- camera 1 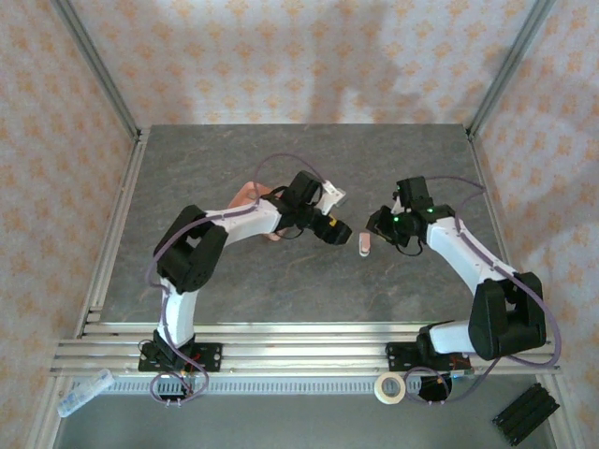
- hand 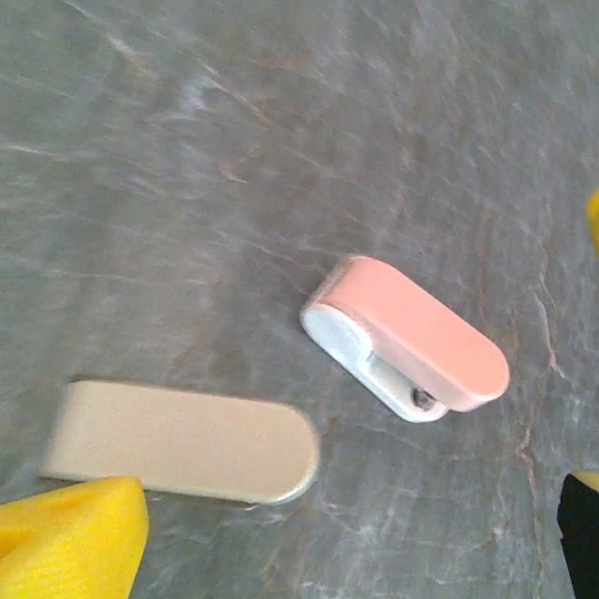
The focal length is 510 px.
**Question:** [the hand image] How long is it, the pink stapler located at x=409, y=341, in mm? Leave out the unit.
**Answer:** 65

